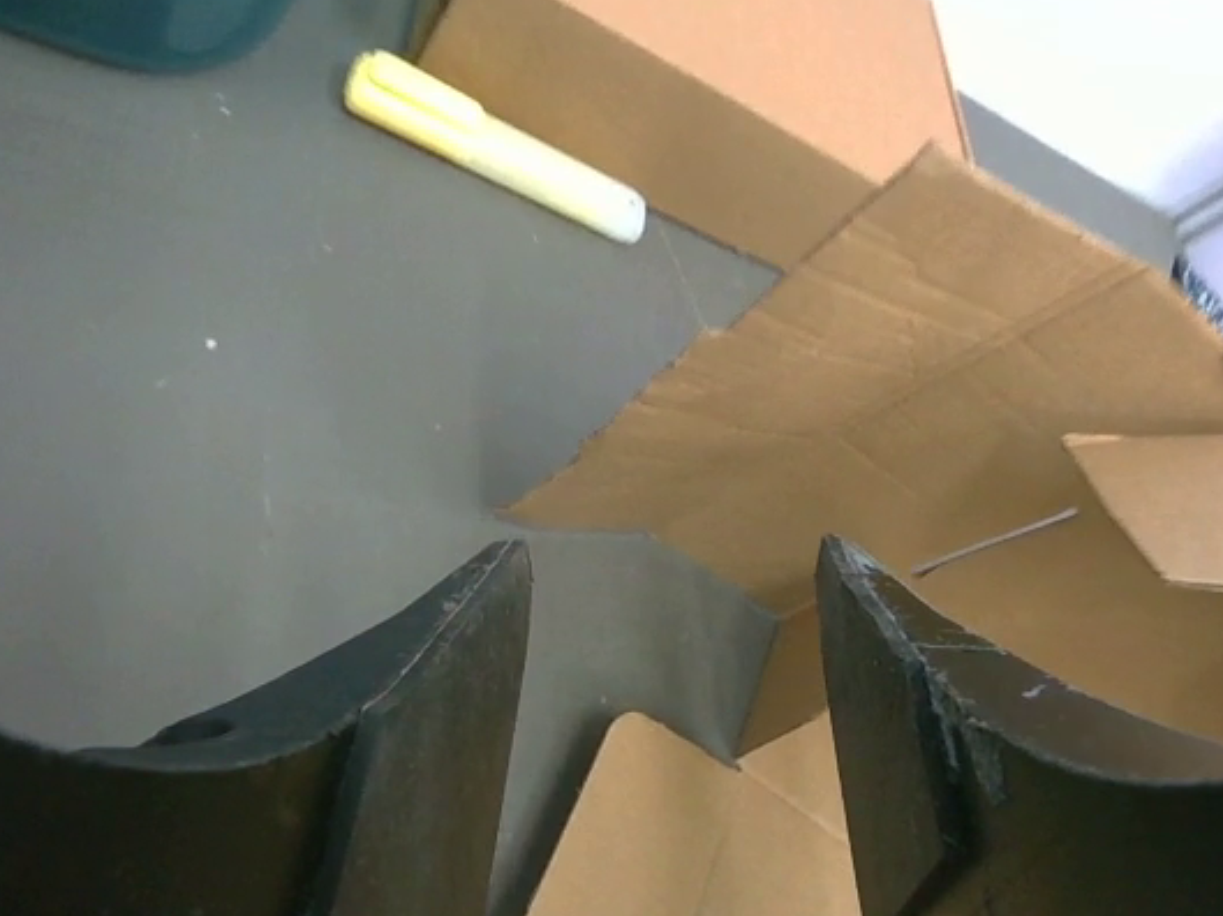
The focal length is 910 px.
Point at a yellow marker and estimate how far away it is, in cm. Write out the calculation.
Position in the image: (387, 91)
Edge pixels: (350, 72), (643, 219)
Size in pixels = √((643 - 350)² + (219 - 72)²) = 328 px
Actual size ≈ 11.7 cm
Depth = focal length × actual size / size in pixels = 910 × 11.7 / 328 = 32.5 cm
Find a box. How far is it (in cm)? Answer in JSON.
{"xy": [701, 40], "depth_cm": 34.2}
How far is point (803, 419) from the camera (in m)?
0.228
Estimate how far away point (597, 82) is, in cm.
32.9
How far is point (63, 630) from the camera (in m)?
0.202
